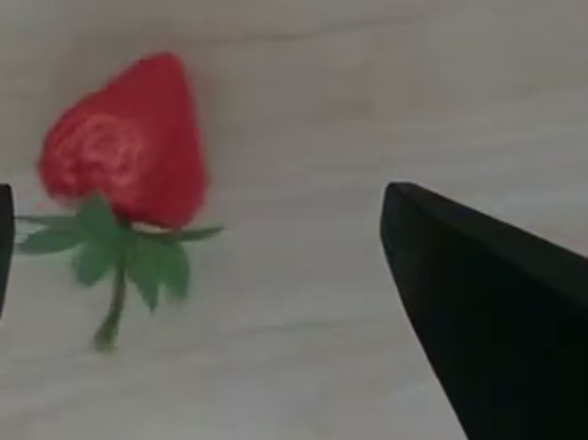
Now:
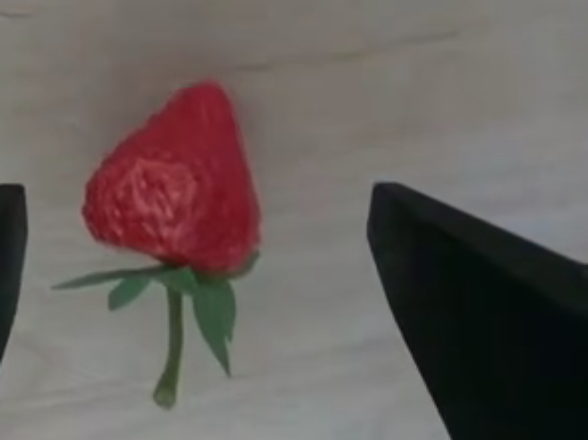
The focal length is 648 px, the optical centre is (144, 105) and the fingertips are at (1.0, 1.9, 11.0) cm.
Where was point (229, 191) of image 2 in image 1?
[179, 152]
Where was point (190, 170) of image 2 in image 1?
[142, 128]
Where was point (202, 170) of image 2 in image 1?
[154, 131]
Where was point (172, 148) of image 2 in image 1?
[127, 110]
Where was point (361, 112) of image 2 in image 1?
[310, 89]
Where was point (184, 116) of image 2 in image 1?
[140, 84]
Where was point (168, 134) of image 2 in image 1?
[124, 98]
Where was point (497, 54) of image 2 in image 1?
[438, 42]
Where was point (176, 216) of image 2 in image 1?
[124, 166]
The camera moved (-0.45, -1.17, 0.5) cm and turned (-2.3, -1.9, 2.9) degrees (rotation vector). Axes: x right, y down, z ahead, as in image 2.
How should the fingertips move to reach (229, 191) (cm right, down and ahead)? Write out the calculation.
Same point in image 1: (179, 152)
Lens distortion: small
Without the rotation = (179, 152) rotated by (2.3, 1.9, -2.9) degrees = (202, 124)
Shift in y = 124 − 191 = -67 px
Pixels from centre = 124 − 105 = 19 px
Depth = (focal length × move down − pixels from centre × move ahead) ÷ shift = (648 × (-1.17) − 19 × 0.5) ÷ (-67) = (-758.16 − 9.5) ÷ (-67) = -767.66 ÷ (-67) = 11.5 cm
Right of the camera = (x − centre x) × depth ÷ focal length = (229 − 144) × 11.5 ÷ 648 = 1.5 cm
Down from the camera = (y − centre y) × depth ÷ focal length = (191 − 105) × 11.5 ÷ 648 = 1.5 cm
From the fingertips = (right, down, depth) − fingertips = (1.5, 1.5, 11.5) − (1.0, 1.9, 11.0) = (0.5, -0.4, 0.5) cm
Would the fingertips close on that exact spot? maybe
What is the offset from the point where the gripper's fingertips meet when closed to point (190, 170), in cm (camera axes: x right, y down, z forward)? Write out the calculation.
Same point in image 1: (142, 128)
Lens distortion: small
Without the rotation = (142, 128) rotated by (2.3, 1.9, -2.9) degrees = (164, 102)
Shift in y = 102 − 170 = -68 px
Pixels from centre = 102 − 105 = -3 px
Depth = (focal length × move down − pixels from centre × move ahead) ÷ shift = (648 × (-1.17) − (-3) × 0.5) ÷ (-68) = (-758.16 − (-1.5)) ÷ (-68) = -756.66 ÷ (-68) = 11.1 cm
Right of the camera = (x − centre x) × depth ÷ focal length = (190 − 144) × 11.1 ÷ 648 = 0.8 cm
Down from the camera = (y − centre y) × depth ÷ focal length = (170 − 105) × 11.1 ÷ 648 = 1.1 cm
From the fingertips = (right, down, depth) − fingertips = (0.8, 1.1, 11.1) − (1.0, 1.9, 11.0) = (-0.2, -0.8, 0.1) cm
Would the fingertips close on that exact spot? yes
